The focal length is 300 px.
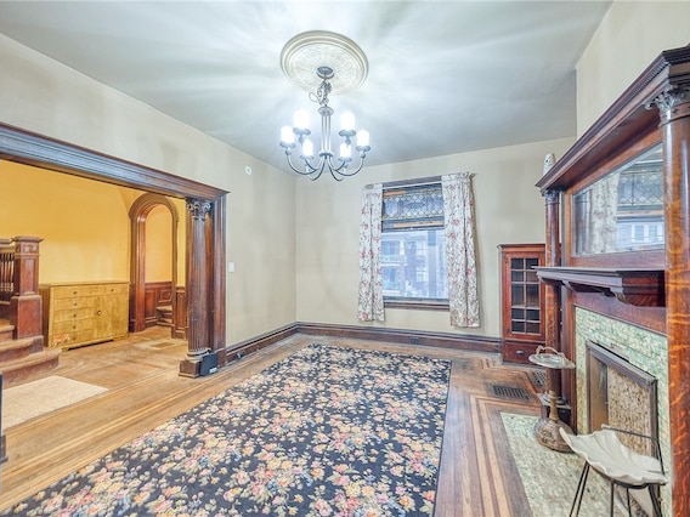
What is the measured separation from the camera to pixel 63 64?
8.07 ft

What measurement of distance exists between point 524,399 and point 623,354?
4.73 ft

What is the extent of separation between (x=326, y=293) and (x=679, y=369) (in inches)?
178

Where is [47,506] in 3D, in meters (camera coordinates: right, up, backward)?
(-1.57, -1.32, -1.68)

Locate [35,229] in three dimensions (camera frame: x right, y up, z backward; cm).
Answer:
(-485, 45, -501)

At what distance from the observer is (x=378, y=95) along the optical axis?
2.73 metres

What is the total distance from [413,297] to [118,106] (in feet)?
13.6

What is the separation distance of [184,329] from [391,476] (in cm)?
453

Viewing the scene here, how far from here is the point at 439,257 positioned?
4575 mm

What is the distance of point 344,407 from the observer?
2.68 meters

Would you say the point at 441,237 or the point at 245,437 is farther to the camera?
the point at 441,237

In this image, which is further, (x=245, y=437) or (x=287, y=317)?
(x=287, y=317)

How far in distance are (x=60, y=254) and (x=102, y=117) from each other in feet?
12.7

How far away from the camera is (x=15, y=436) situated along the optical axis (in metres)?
2.39

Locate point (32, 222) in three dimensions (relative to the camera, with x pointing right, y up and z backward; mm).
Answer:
(-4860, 558, -4961)

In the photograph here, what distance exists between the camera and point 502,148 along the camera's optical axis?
160 inches

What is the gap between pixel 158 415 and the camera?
2.63m

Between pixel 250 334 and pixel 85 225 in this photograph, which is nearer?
pixel 250 334

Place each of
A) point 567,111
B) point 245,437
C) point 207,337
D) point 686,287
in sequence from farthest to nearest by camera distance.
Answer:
point 207,337 → point 567,111 → point 245,437 → point 686,287

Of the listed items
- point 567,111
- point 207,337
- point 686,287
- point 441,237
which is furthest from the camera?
point 441,237

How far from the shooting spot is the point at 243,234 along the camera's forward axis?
4.23 metres

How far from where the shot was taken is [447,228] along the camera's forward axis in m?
4.32

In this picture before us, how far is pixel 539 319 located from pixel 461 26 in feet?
10.8
